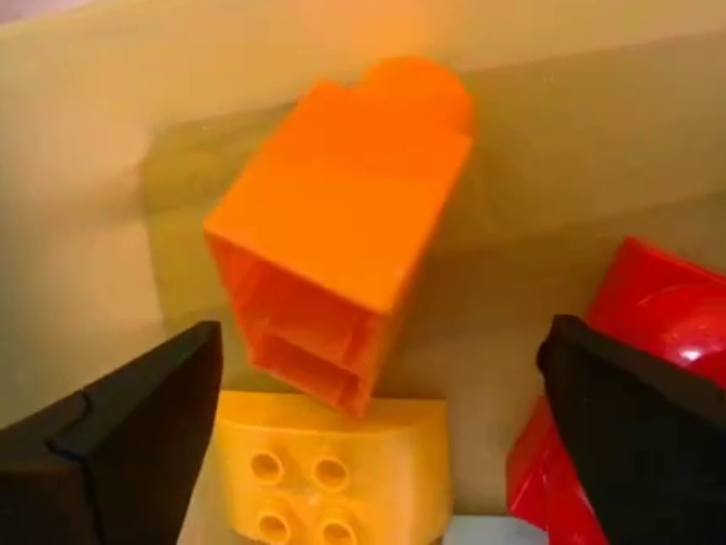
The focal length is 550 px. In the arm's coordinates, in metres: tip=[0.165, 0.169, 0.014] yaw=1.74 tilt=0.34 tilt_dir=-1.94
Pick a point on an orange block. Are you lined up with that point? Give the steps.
Orange block: pixel (319, 225)
Spot straight below the gripper: (380, 341)
Gap right in the image ≈ -0.006 m
Gap up in the image ≈ 0.025 m
Image right, in the arm's axes = (cos(yaw), sin(yaw)) = (cos(1.74), sin(1.74)) = (-0.168, 0.986)
Image up, in the arm's axes = (-sin(yaw), cos(yaw)) = (-0.986, -0.168)
Move = gap right · image right + gap up · image up = -0.006 · (-0.168, 0.986) + 0.025 · (-0.986, -0.168) = (-0.024, -0.010) m
Goal = tip + move = (0.165, 0.169) + (-0.024, -0.010) = (0.141, 0.159) m
Distance to move = √((-0.024)² + (-0.010)²) = 0.026 m
Lined up (within 0.02 m)? 0.026 ≥ 0.02, so no
